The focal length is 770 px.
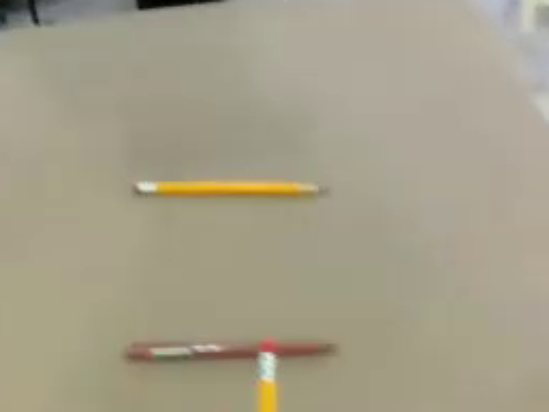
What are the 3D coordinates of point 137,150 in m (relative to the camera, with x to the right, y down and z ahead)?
(-0.119, -0.050, 0.673)

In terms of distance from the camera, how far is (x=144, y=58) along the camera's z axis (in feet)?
2.58

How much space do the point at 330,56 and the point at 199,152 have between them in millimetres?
189

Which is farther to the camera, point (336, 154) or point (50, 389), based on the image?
point (336, 154)

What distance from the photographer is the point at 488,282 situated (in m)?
0.55

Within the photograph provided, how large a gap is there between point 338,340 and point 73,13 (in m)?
2.37

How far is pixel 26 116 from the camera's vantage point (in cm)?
72.4

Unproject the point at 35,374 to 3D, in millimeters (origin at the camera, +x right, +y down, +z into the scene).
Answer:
(-162, 114, 501)

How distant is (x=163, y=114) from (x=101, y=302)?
22.6 cm

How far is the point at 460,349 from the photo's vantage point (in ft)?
1.67

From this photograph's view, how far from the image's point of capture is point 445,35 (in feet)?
2.61

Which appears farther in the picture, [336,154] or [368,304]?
[336,154]

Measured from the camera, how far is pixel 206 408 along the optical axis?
0.48 m

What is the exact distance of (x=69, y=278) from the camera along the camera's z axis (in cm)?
56.6

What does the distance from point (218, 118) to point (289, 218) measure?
5.75 inches

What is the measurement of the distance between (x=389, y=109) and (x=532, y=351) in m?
0.28

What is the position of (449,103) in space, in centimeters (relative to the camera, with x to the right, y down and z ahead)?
(16.2, -9.6, 70.4)

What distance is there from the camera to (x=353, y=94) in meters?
0.72

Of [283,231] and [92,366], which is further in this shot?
[283,231]

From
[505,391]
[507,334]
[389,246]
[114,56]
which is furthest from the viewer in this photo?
[114,56]

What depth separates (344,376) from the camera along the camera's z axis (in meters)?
0.49

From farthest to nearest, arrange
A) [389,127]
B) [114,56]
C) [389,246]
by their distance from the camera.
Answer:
[114,56] → [389,127] → [389,246]

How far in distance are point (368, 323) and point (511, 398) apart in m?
0.11
